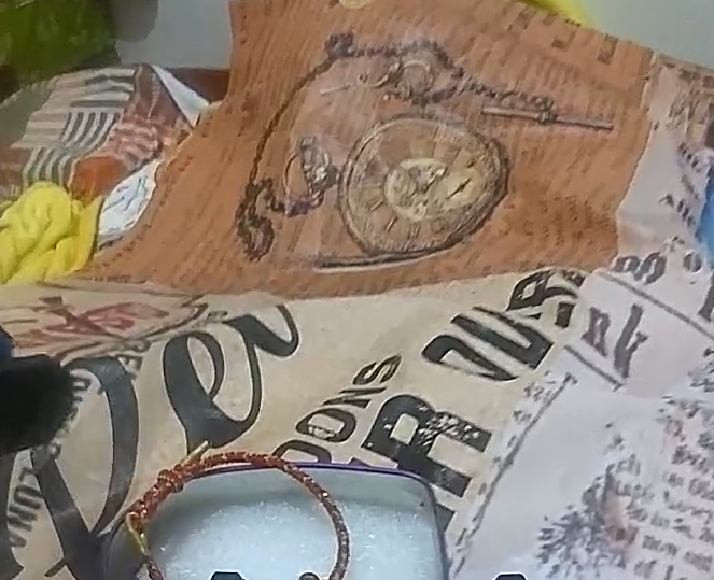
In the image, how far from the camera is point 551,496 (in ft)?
0.725

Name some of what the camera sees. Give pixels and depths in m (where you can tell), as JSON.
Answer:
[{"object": "bangle", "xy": [237, 533]}, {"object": "bedspread", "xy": [705, 495], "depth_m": 0.213}]

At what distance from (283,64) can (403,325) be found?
1.151ft

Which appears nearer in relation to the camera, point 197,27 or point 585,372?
point 585,372

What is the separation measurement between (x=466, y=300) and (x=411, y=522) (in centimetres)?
15.0

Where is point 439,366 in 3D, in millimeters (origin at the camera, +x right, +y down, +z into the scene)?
(32, 30, 259)

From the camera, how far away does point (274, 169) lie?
0.527 metres

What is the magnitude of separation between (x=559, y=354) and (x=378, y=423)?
91mm

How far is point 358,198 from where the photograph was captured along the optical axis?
0.505m

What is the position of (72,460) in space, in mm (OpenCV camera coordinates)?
(-116, 65, 247)

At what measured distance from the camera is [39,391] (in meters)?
0.117

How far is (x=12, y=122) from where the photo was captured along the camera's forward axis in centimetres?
99.3

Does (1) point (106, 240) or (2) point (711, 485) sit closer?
(2) point (711, 485)

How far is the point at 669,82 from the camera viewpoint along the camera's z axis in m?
0.631

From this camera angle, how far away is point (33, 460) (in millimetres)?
242

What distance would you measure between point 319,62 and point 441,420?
39.2cm

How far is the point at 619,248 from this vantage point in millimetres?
372

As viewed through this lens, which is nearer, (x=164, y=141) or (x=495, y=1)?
(x=495, y=1)
